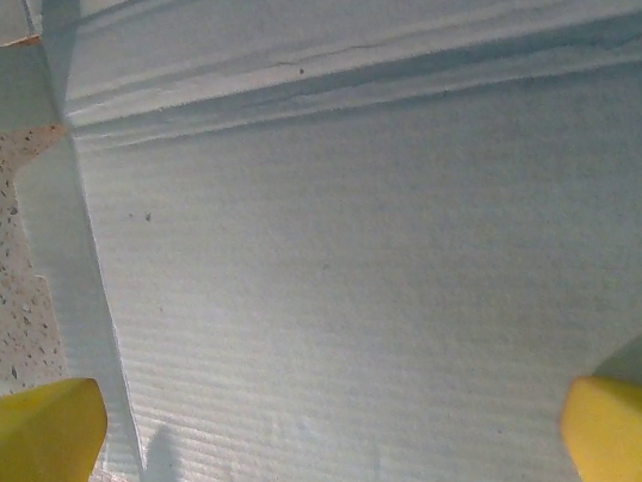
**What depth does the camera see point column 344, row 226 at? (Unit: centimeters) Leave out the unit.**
10.7

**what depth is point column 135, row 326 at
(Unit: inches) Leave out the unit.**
5.9

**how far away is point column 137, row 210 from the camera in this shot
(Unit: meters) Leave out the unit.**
0.137

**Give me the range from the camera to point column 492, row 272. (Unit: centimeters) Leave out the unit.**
9.4

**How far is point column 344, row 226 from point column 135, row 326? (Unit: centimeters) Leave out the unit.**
8.4

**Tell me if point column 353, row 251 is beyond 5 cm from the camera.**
Yes

